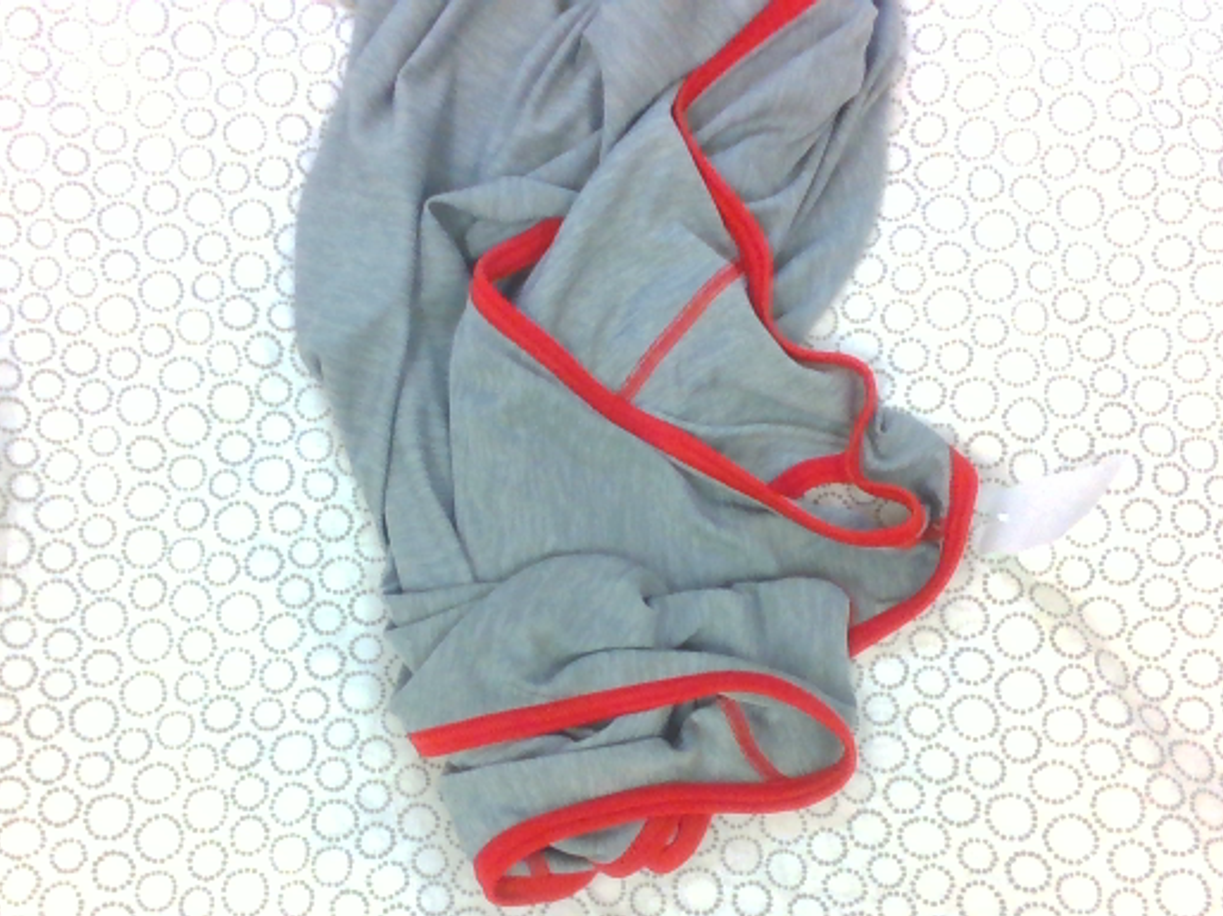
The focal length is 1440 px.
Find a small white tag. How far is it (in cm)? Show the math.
Location: (1048, 505)
Opposite edges: (1046, 476), (1060, 539)
Apparent size = √((1060 - 1046)² + (539 - 476)²) = 65 px
Actual size ≈ 2.2 cm
Distance from the camera = focal length × actual size / apparent size = 1440 × 2.2 / 65 = 48.7 cm
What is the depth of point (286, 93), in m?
0.51
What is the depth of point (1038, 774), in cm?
47.6
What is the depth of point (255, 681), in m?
0.49
